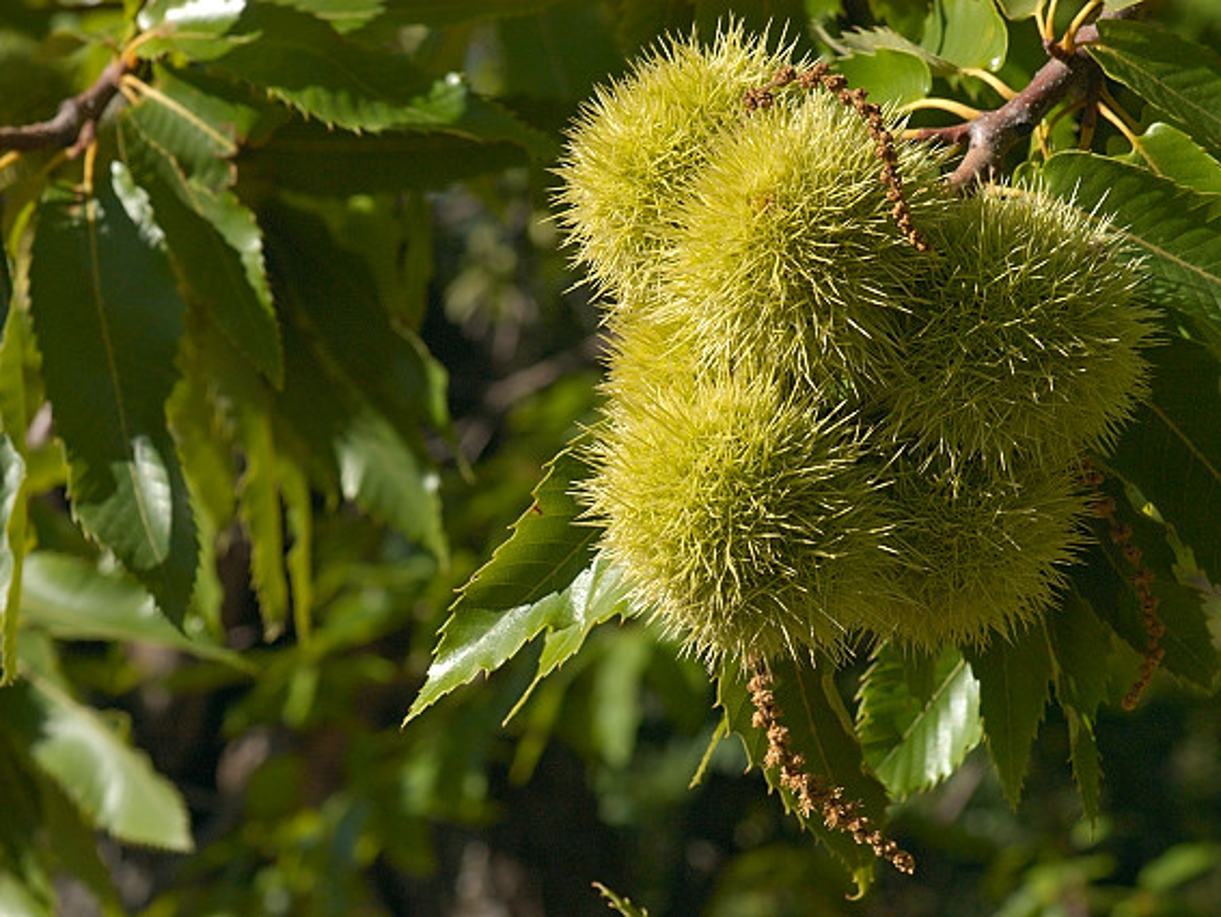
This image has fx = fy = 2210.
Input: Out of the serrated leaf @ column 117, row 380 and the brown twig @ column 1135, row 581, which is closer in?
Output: The brown twig is nearer.
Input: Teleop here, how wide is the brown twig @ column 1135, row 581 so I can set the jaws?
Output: Probably around 4 millimetres.
